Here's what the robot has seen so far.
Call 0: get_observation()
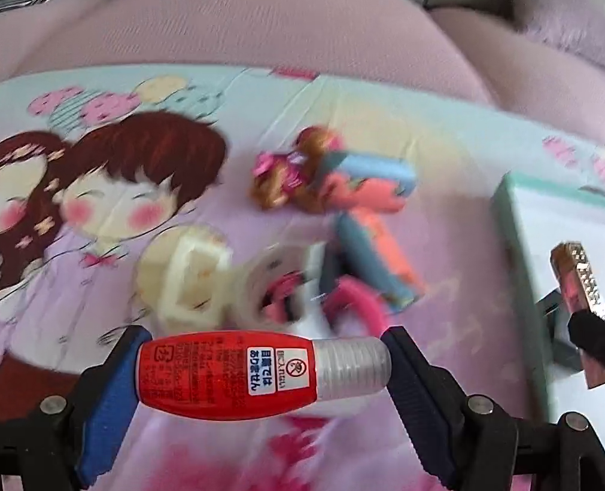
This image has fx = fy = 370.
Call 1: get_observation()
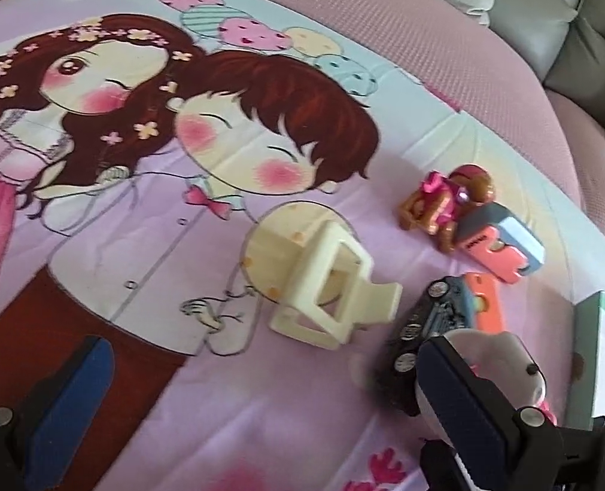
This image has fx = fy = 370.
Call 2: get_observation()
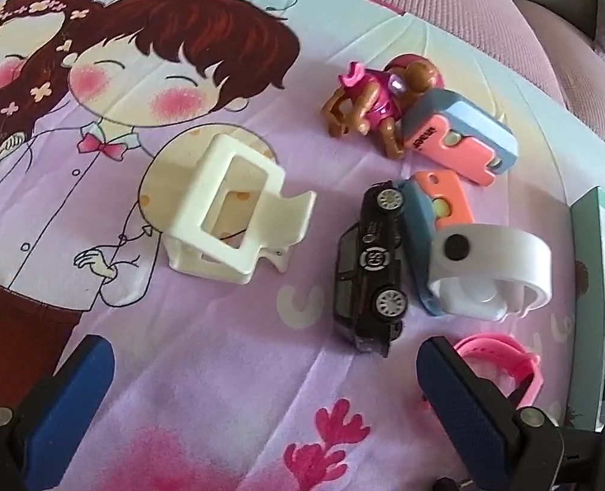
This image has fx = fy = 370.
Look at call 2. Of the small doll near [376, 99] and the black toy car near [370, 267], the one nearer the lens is the black toy car.
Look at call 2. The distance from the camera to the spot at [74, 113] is 15.6 cm.
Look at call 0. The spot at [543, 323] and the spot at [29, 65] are 71.0 cm apart.
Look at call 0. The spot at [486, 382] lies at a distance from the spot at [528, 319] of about 5.1 cm.
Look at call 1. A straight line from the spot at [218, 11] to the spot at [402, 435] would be 35.6 cm long.
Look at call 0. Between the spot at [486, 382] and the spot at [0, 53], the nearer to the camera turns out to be the spot at [486, 382].
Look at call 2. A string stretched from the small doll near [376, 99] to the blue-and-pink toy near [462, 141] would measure 5.2 cm.
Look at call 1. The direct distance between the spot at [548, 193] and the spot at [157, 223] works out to 38.3 cm.
